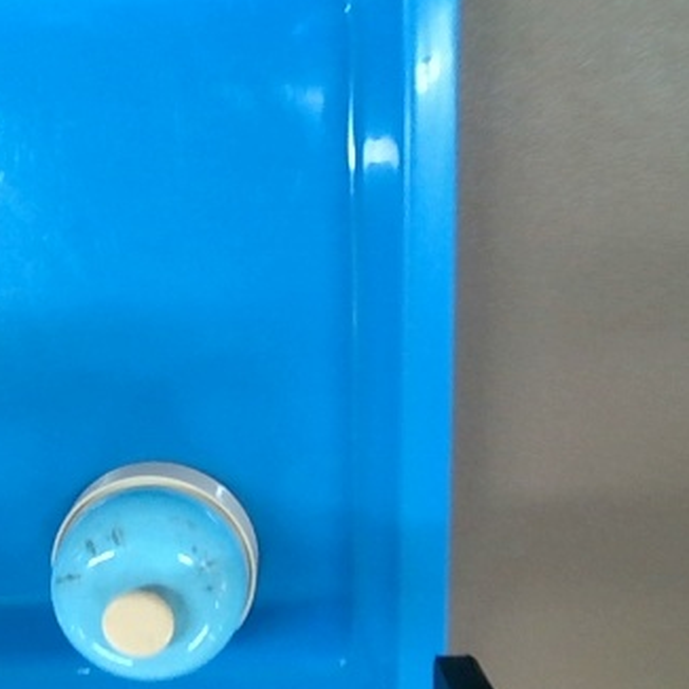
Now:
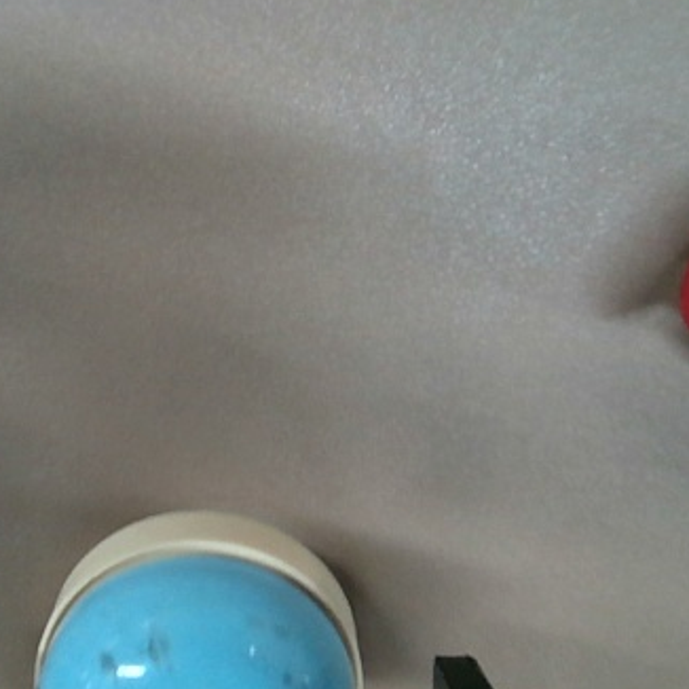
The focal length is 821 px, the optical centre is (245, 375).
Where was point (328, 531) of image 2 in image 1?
out of view
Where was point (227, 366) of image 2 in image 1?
out of view
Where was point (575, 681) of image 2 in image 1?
out of view
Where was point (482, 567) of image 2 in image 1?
out of view
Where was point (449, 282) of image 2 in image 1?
out of view
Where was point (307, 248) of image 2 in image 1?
out of view
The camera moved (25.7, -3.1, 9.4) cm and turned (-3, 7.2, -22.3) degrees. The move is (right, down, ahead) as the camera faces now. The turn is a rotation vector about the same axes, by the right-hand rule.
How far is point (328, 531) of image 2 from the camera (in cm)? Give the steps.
Same point in image 1: out of view, so can't triangulate
Depth ≈ 16.3 cm
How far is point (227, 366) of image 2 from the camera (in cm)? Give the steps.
Same point in image 1: out of view, so can't triangulate
Depth ≈ 15.5 cm
